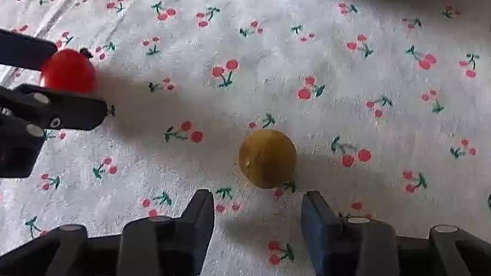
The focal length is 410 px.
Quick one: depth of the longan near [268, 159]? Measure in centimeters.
15.6
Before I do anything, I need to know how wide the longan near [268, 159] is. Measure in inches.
0.9
